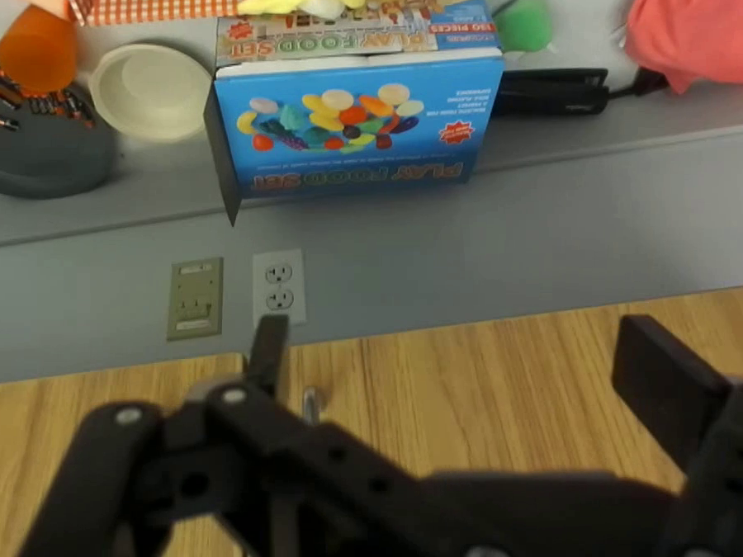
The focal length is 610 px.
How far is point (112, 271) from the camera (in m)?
0.813
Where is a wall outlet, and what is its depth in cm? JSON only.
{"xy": [278, 275], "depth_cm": 77.0}
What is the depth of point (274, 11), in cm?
55.4
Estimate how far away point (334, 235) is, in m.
0.793
